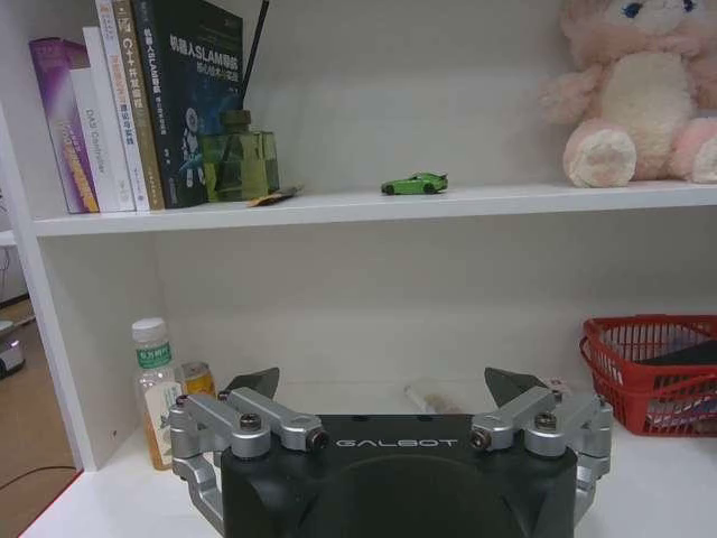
[request] What's the camera depth reading for pixel (631,67)?
A) 2462mm
B) 1140mm
C) 528mm
[reply] C)
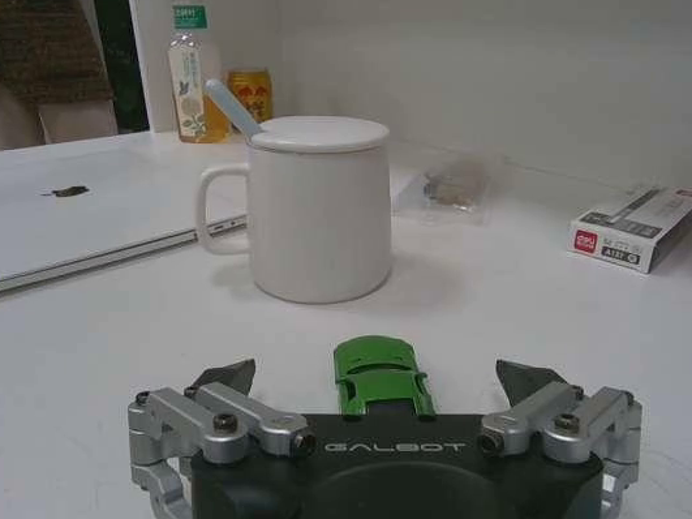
[request] What's the camera depth reading for pixel (591,300)?
A) 147mm
B) 305mm
[reply] B)
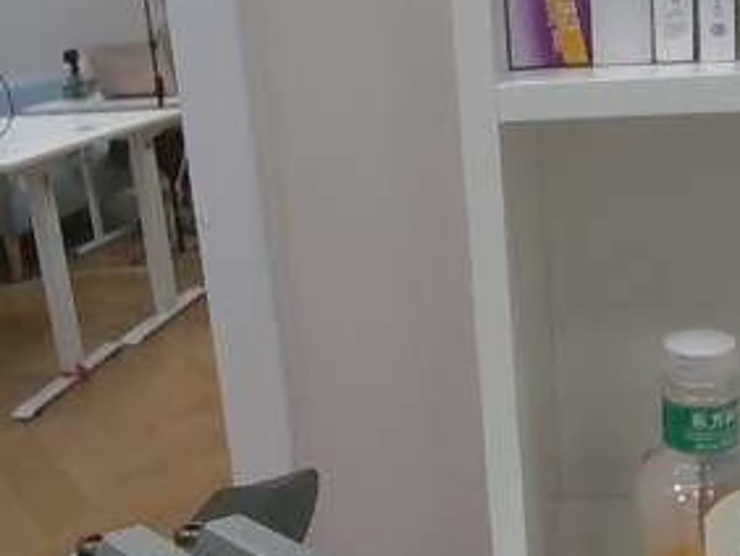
[request] What's the camera depth reading for pixel (568,200)?
A) 723mm
B) 1503mm
C) 167mm
D) 348mm
[reply] A)
